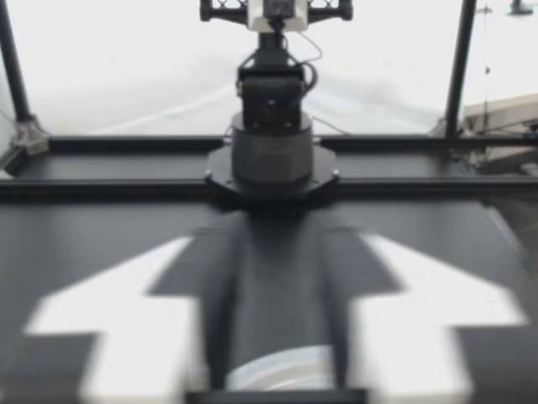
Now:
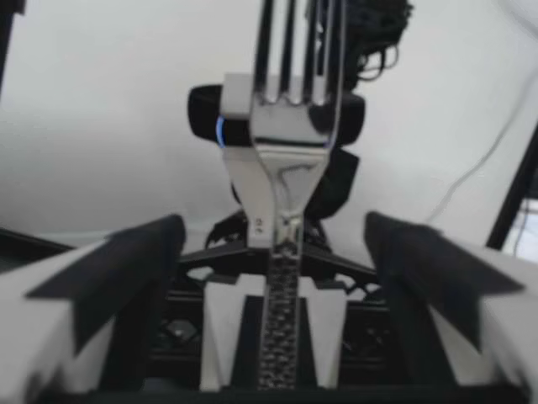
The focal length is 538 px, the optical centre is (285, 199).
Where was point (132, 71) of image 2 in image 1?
out of view
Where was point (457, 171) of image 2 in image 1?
out of view
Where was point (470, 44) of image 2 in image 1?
out of view
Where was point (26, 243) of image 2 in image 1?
[77, 142]
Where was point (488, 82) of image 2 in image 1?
out of view
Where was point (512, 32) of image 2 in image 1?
out of view
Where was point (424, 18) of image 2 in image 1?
out of view
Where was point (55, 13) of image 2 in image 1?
out of view
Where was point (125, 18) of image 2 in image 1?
out of view
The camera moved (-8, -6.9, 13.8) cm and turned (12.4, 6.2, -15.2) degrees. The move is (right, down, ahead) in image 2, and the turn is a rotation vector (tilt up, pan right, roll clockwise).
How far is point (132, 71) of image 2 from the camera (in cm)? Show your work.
Match in image 1: out of view, so can't triangulate
Estimated depth ≈ 80.6 cm
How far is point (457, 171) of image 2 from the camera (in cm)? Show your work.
Match in image 1: out of view, so can't triangulate
Estimated depth ≈ 88.0 cm
